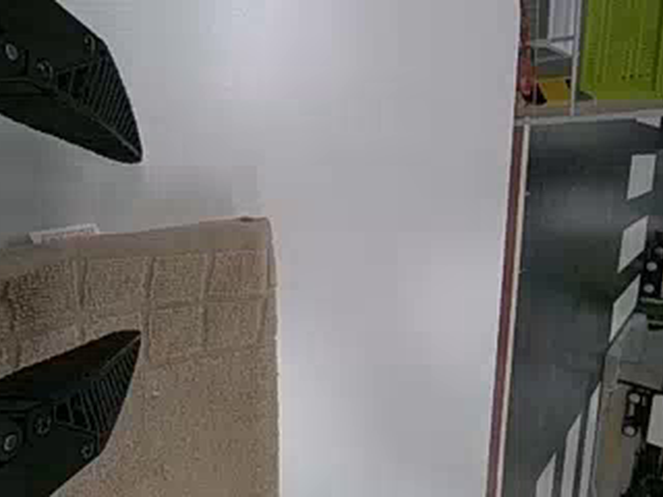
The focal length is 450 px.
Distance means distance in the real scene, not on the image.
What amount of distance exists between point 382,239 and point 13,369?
0.251m

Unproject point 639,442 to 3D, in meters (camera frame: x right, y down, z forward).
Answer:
(5.203, 3.287, 7.850)

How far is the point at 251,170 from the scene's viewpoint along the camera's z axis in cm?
24.7

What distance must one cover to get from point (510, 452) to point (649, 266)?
5.743m

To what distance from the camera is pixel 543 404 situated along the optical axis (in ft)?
12.738

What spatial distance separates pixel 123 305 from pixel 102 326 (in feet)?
0.040

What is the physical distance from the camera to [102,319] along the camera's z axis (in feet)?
0.633

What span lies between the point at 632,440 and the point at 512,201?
6.781 meters

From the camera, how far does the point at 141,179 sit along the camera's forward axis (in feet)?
0.656

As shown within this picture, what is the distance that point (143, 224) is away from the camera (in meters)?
0.203

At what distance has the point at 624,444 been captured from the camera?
700.1cm

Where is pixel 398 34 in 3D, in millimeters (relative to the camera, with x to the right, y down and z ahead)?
(49, -159, 334)

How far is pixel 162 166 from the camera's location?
207 mm

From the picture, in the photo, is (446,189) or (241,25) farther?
(446,189)

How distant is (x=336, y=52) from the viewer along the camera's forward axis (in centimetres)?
28.6

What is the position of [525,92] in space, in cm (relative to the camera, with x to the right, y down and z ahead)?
(61.5, -49.9, 145.5)

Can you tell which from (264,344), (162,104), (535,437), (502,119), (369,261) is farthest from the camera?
(535,437)

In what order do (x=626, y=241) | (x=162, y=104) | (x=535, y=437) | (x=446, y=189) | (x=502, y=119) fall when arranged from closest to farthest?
(x=162, y=104)
(x=446, y=189)
(x=502, y=119)
(x=535, y=437)
(x=626, y=241)

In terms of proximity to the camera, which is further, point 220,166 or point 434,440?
point 434,440

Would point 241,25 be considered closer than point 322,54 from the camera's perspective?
Yes

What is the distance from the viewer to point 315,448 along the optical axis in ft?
1.054

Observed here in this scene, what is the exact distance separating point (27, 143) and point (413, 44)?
0.283 meters

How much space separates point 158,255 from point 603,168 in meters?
5.273
